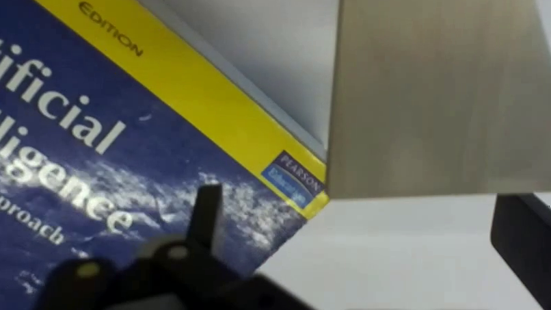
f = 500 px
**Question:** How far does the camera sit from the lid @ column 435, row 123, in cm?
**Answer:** I'd say 12.8 centimeters.

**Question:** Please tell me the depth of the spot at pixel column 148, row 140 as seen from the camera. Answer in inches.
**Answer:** Estimated at 7.7 inches.

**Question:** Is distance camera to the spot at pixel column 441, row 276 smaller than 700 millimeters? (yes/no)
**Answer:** yes

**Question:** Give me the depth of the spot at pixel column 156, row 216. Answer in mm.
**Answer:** Close to 211 millimeters.

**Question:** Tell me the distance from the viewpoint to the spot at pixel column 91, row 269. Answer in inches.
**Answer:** Depth: 4.2 inches.

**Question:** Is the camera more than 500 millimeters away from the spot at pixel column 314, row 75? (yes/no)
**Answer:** no

